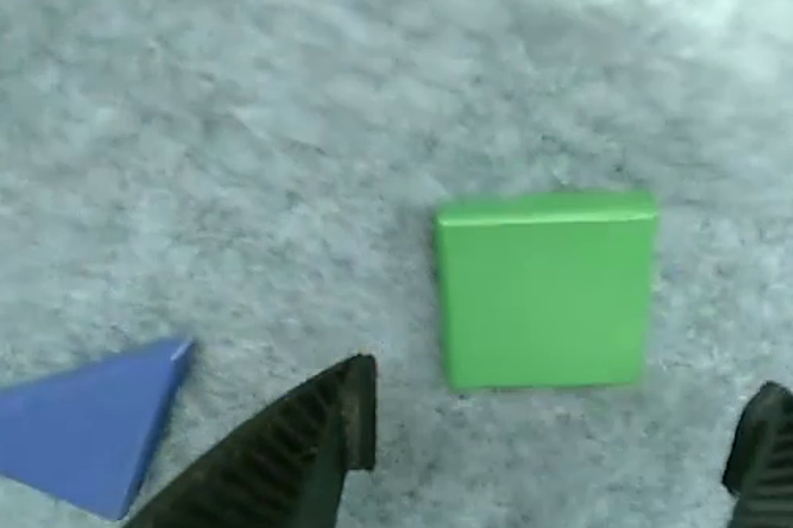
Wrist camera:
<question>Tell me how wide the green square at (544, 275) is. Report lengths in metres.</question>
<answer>0.035 m</answer>
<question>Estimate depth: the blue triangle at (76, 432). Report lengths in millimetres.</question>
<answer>138 mm</answer>
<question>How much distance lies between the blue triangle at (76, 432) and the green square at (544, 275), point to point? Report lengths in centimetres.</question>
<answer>9.5 cm</answer>
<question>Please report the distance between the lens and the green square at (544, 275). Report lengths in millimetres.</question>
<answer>117 mm</answer>
